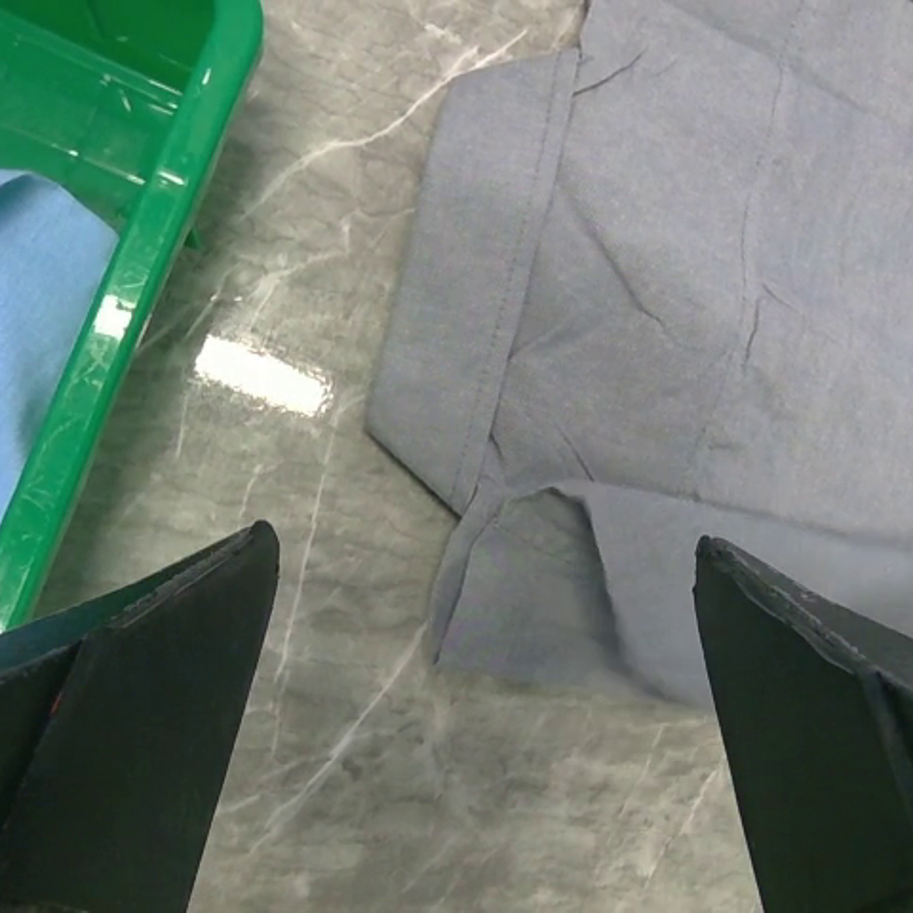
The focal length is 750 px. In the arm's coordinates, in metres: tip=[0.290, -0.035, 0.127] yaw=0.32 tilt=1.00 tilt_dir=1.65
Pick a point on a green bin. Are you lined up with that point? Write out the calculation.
Green bin: at (107, 96)
Spot straight below the gripper: (383, 533)
Gap right in the image ≈ -0.092 m
Gap up in the image ≈ 0.136 m
Image right, in the arm's axes = (cos(yaw), sin(yaw)) = (cos(0.32), sin(0.32)) = (0.949, 0.315)
Image up, in the arm's axes = (-sin(yaw), cos(yaw)) = (-0.315, 0.949)
Move = gap right × image right + gap up × image up = -0.092 × (0.949, 0.315) + 0.136 × (-0.315, 0.949) = (-0.130, 0.100) m
Goal = tip + move = (0.290, -0.035) + (-0.130, 0.100) = (0.160, 0.065) m
Distance to move = √((-0.130)² + 0.100²) = 0.164 m
Lined up (within 0.02 m)? 0.164 ≥ 0.02, so no
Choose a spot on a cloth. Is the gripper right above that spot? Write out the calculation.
Cloth: at (763, 276)
Spot straight below the gripper: (383, 533)
Gap right in the image ≈ 0.146 m
Gap up in the image ≈ 0.102 m
Image right, in the arm's axes = (cos(yaw), sin(yaw)) = (cos(0.32), sin(0.32)) = (0.949, 0.315)
Image up, in the arm's axes = (-sin(yaw), cos(yaw)) = (-0.315, 0.949)
Move = gap right × image right + gap up × image up = 0.146 × (0.949, 0.315) + 0.102 × (-0.315, 0.949) = (0.106, 0.143) m
Goal = tip + move = (0.290, -0.035) + (0.106, 0.143) = (0.396, 0.108) m
Distance to move = √(0.106² + 0.143²) = 0.178 m
Lined up (within 0.02 m)? 0.178 ≥ 0.02, so no
